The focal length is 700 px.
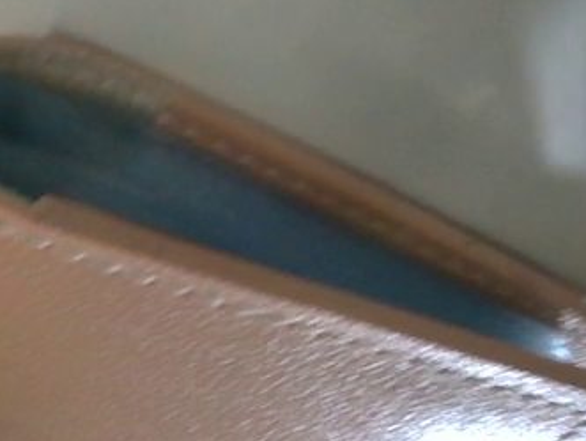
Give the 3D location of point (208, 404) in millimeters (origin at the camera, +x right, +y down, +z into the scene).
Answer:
(-9, 20, 74)

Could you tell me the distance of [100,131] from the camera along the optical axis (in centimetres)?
6.7

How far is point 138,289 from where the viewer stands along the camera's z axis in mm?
61

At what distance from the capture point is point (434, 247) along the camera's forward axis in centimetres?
7.4

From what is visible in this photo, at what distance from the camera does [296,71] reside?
0.06 metres

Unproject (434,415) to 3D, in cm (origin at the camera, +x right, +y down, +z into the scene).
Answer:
(1.5, 2.0, 7.3)

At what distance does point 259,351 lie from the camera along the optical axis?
0.07 m

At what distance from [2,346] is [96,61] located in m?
0.03

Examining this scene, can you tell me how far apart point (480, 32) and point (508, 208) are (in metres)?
0.02

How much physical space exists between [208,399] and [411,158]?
0.03 meters

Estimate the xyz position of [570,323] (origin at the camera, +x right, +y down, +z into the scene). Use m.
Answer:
(0.030, 0.011, 0.077)

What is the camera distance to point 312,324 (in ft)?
0.21

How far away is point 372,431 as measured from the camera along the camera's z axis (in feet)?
0.25

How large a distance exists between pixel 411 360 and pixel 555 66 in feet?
0.10

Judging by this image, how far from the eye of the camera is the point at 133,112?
6.7 centimetres

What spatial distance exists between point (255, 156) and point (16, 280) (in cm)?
2.5

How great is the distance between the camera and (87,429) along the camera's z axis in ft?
0.26
